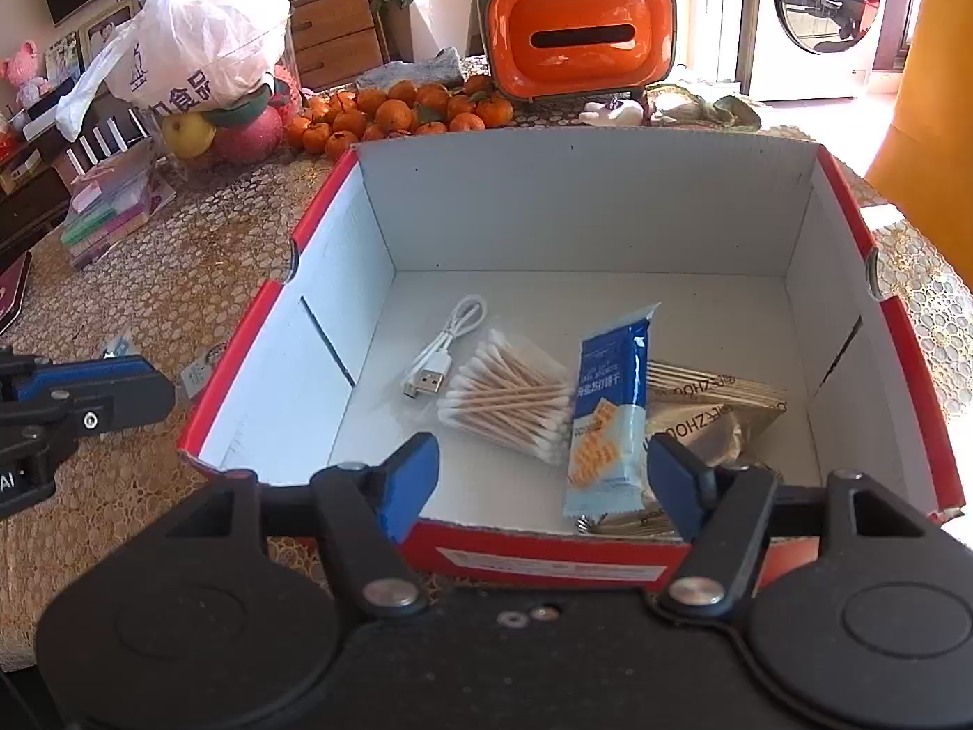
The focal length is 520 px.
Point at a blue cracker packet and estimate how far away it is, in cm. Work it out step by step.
Position in the image: (609, 413)
Edge pixels: (602, 514), (617, 321)
Size in the image = sqrt((617 - 602)**2 + (514 - 321)**2) = 194 px
Actual size ~ 9.0 cm
Distance = focal length * actual size / size in the image = 520 * 9.0 / 194 = 24.1 cm
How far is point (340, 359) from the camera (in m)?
0.279
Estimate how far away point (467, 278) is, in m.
0.350
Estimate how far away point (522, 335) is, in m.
0.285
